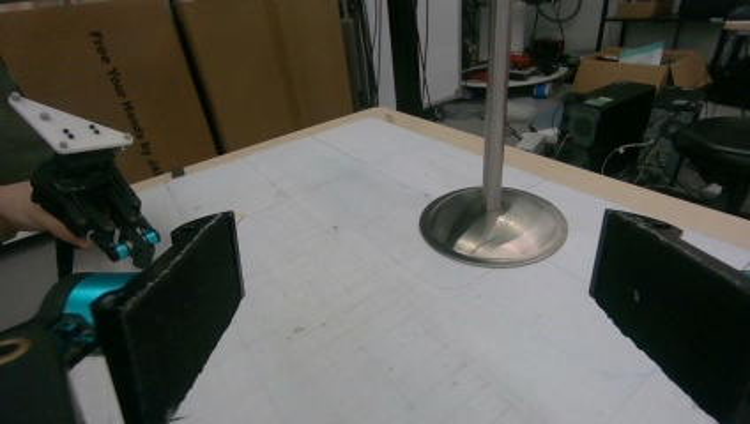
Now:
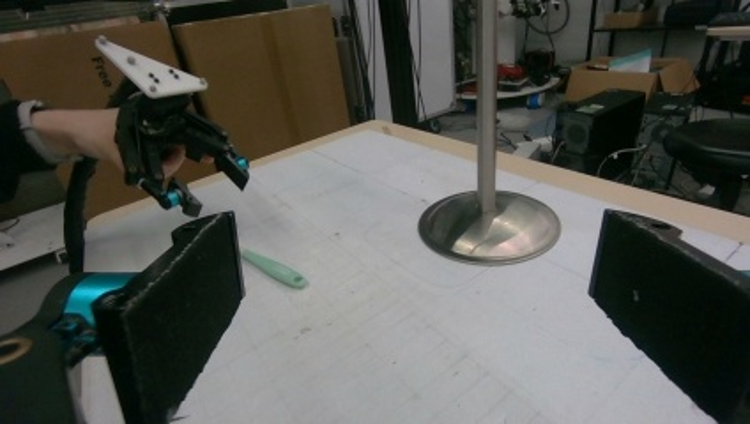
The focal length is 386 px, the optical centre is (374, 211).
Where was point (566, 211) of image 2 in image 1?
[573, 211]
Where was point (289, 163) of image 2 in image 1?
[288, 150]
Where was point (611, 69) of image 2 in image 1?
[621, 61]
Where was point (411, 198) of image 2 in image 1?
[413, 192]
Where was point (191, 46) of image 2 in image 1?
[192, 24]
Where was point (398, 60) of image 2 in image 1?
[404, 45]
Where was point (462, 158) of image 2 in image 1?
[467, 150]
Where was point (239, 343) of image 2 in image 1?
[230, 341]
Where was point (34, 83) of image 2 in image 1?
[30, 57]
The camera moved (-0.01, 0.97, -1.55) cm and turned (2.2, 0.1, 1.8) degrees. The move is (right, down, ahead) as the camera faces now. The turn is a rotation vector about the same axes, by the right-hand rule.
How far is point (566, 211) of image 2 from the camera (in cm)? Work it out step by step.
In image 1: (573, 211)
Lens distortion: small
With the camera's turn undone = (573, 211) rotated by (-2.2, -0.1, -1.8) degrees = (572, 220)
Shift in y = 220 − 211 = 9 px, too small to triangulate
Depth by eye ≈ 41.6 cm
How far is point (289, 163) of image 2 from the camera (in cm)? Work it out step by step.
In image 1: (288, 150)
Lens distortion: small
With the camera's turn undone = (288, 150) rotated by (-2.2, -0.1, -1.8) degrees = (286, 168)
Shift in y = 168 − 163 = 5 px, too small to triangulate
Depth by eye ≈ 67.0 cm
